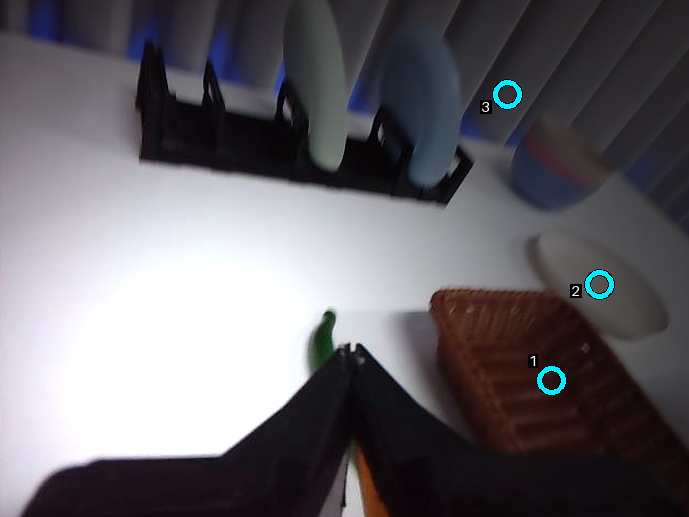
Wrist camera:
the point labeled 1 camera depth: 48.8cm
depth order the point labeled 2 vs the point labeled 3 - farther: The point labeled 3
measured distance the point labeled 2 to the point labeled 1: 29.1cm
